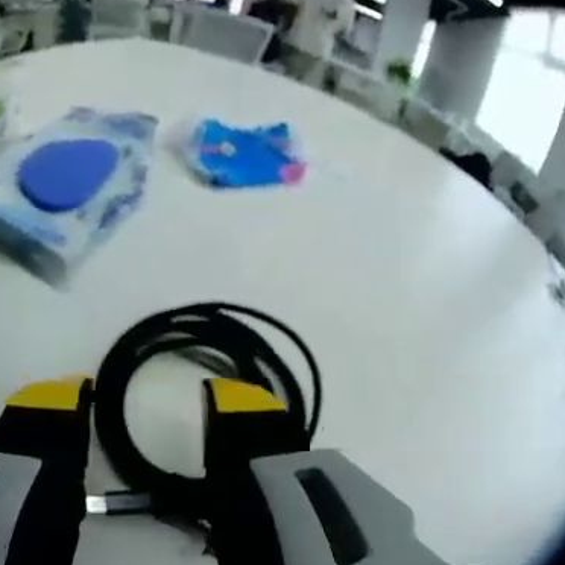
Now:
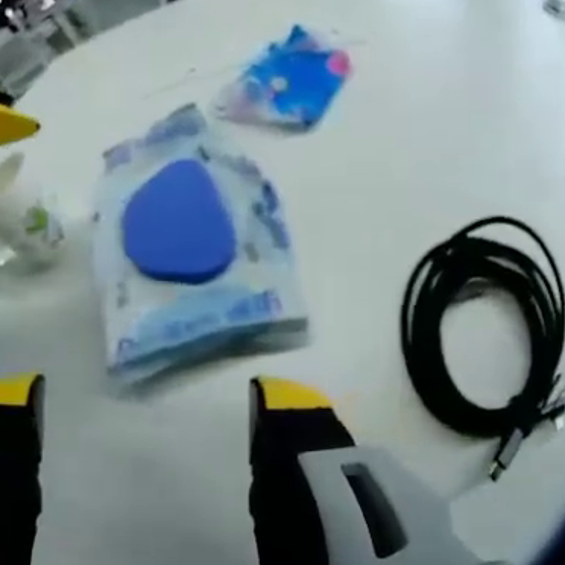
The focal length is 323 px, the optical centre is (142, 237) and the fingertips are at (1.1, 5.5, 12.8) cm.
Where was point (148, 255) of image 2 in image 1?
[29, 174]
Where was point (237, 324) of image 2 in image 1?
[29, 235]
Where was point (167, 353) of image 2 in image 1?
out of view
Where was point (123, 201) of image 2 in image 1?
[53, 139]
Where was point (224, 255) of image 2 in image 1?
[65, 203]
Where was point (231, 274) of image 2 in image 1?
[60, 216]
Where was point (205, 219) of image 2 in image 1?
[82, 181]
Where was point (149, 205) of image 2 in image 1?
[62, 151]
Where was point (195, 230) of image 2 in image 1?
[68, 181]
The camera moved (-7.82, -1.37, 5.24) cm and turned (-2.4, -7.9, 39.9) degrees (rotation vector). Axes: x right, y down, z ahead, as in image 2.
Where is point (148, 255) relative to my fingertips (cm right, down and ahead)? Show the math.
In image 1: (29, 174)
Lens distortion: too large to triangulate
Estimated depth: about 20.6 cm
Right of the camera = (x - centre x) * depth / focal length = (148 - 142) * 20.6 / 323 = 0.4 cm
Down from the camera = (y - centre y) * depth / focal length = (255 - 237) * 20.6 / 323 = 1.1 cm
From the fingertips = (right, down, depth) - fingertips = (0.4, 1.1, 20.6) - (1.1, 5.5, 12.8) = (-0.7, -4.4, 7.8) cm
Would closing now pinch that exact spot? no
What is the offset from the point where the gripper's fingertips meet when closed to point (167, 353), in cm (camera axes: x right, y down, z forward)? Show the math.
In image 1: out of view, so can't triangulate
Estimated depth: about 14.7 cm
Right of the camera: about 1.2 cm
Down from the camera: about 5.5 cm
From the fingertips = (right, down, depth) - fingertips = (1.2, 5.5, 14.7) - (1.1, 5.5, 12.8) = (0.1, 0.0, 1.9) cm
Would closing now pinch that exact spot? no
